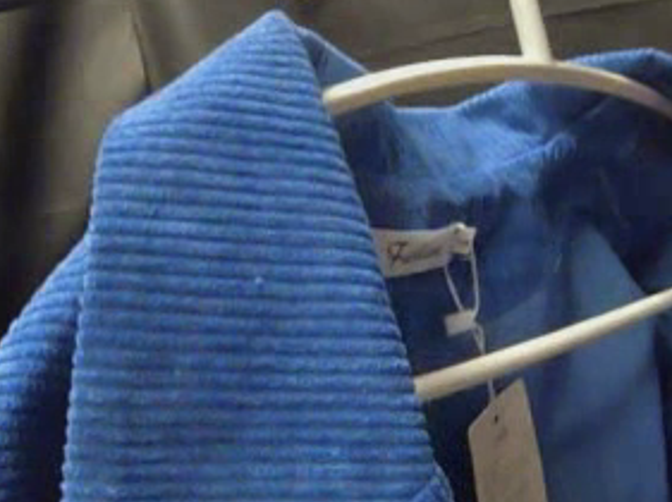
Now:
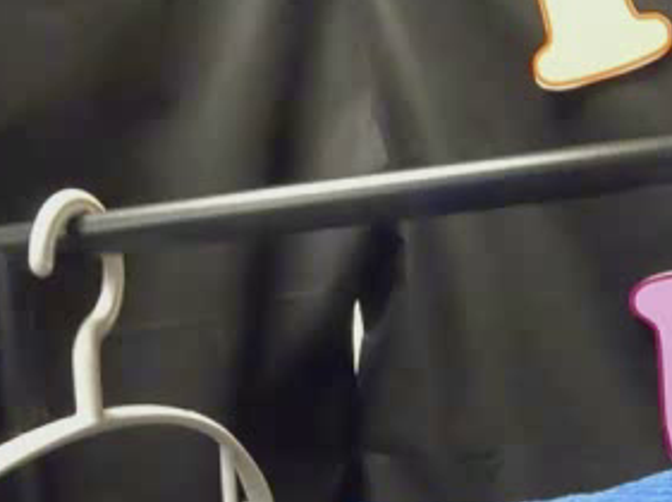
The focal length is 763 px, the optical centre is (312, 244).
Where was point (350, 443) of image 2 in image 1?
hidden
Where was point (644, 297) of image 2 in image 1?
hidden
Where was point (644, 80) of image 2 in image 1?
out of view
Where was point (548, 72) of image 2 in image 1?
out of view
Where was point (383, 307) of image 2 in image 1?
hidden
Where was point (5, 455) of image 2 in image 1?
out of view
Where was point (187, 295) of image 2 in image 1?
out of view
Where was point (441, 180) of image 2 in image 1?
out of view
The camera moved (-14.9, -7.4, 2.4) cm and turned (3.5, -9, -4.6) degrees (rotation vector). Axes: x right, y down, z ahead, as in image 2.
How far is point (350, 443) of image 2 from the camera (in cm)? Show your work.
In image 1: hidden, so can't triangulate
Depth by eye ≈ 96.8 cm
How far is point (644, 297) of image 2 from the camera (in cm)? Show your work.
In image 1: hidden, so can't triangulate
Depth by eye ≈ 81.0 cm
